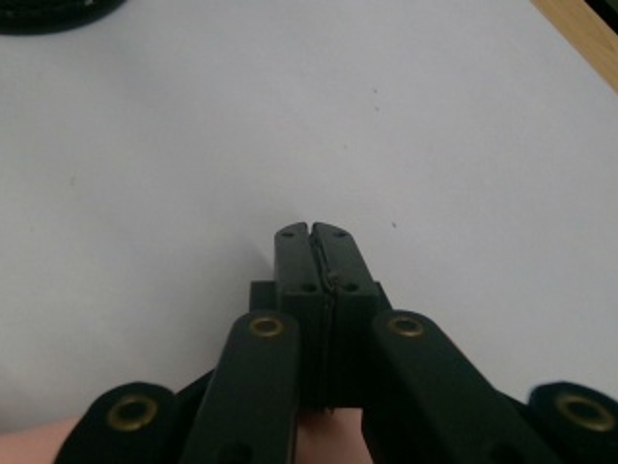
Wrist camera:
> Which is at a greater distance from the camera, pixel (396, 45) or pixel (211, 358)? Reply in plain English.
Between pixel (396, 45) and pixel (211, 358), the one lying at greater depth is pixel (396, 45).
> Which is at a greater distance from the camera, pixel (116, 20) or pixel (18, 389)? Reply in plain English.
Between pixel (116, 20) and pixel (18, 389), the one lying at greater depth is pixel (116, 20).
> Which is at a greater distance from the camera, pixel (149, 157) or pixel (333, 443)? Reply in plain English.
Between pixel (149, 157) and pixel (333, 443), the one lying at greater depth is pixel (149, 157).
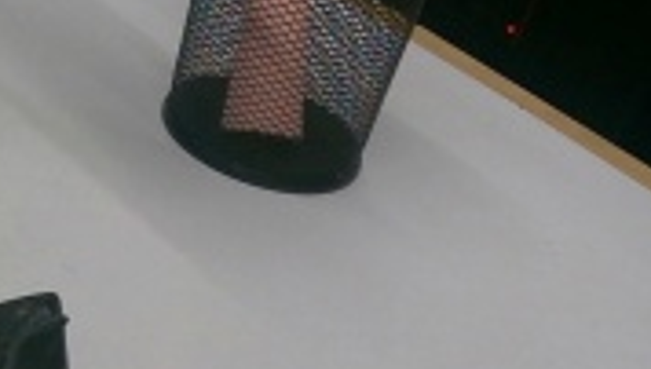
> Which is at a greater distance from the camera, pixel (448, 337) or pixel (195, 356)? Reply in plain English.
Between pixel (448, 337) and pixel (195, 356), the one lying at greater depth is pixel (448, 337).
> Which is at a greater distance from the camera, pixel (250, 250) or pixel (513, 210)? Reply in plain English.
Between pixel (250, 250) and pixel (513, 210), the one lying at greater depth is pixel (513, 210).
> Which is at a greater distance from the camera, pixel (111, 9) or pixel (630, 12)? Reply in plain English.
Between pixel (111, 9) and pixel (630, 12), the one lying at greater depth is pixel (630, 12).
